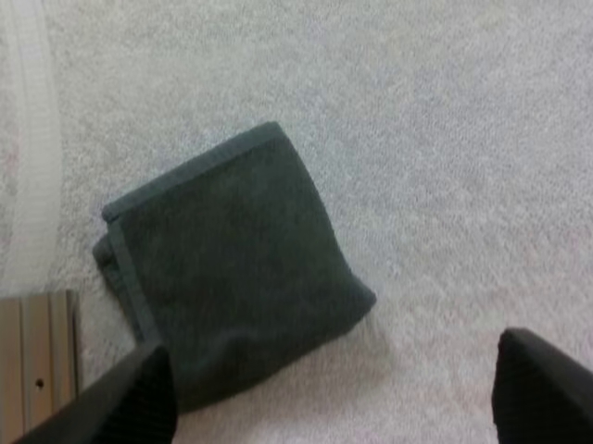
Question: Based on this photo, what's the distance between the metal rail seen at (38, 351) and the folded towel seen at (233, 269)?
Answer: approx 137 millimetres

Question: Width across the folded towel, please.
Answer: 139 millimetres

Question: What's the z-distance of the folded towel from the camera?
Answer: Close to 358 millimetres.

